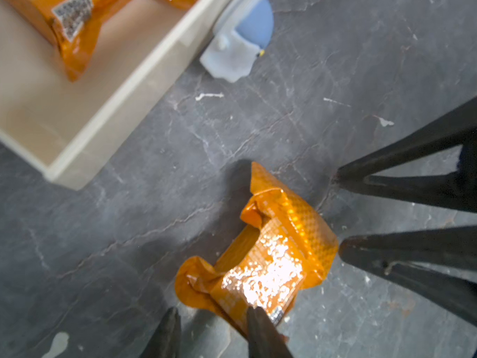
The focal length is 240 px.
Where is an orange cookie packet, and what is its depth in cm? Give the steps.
Location: (277, 261)
Edges: (221, 317), (303, 200)
Size in pixels = sqrt((303 - 221)**2 + (317 - 200)**2) = 143 px
Real size ~ 6.1 cm
Depth = focal length * real size / size in pixels = 240 * 6.1 / 143 = 10.2 cm
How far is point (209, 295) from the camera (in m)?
0.093
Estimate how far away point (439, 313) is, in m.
0.173
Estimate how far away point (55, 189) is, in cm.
8.9
